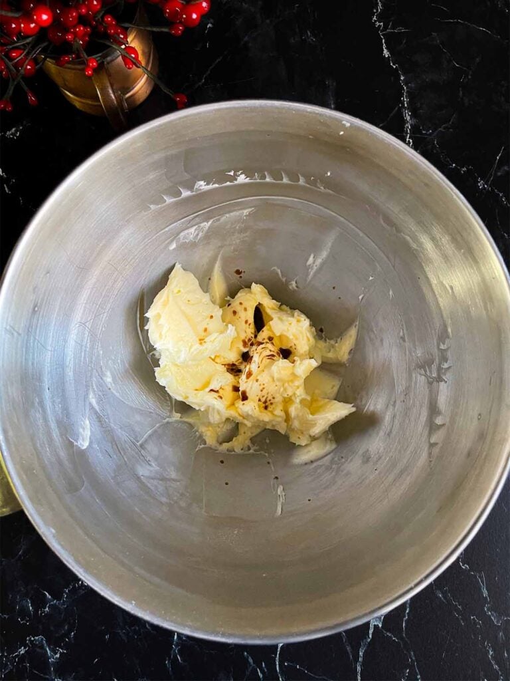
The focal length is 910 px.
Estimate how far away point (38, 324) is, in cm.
44.1
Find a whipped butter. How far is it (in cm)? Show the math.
Position in the image: (245, 364)
Opposite edges: (151, 306), (339, 419)
Size in the image = sqrt((339 - 151)^2 + (419 - 306)^2) = 219 px
Real size ≈ 11.2 cm
Distance from the camera = focal length * real size / size in the image = 910 * 11.2 / 219 = 46.5 cm
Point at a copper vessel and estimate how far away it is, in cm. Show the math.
Position in the image: (109, 80)
Opposite edges: (64, 95), (157, 64)
Size in the image = sqrt((157 - 64)^2 + (95 - 64)^2) = 98 px
Real size ≈ 4.9 cm
Distance from the camera = focal length * real size / size in the image = 910 * 4.9 / 98 = 45.5 cm
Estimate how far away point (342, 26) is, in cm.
49.2
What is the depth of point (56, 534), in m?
0.424
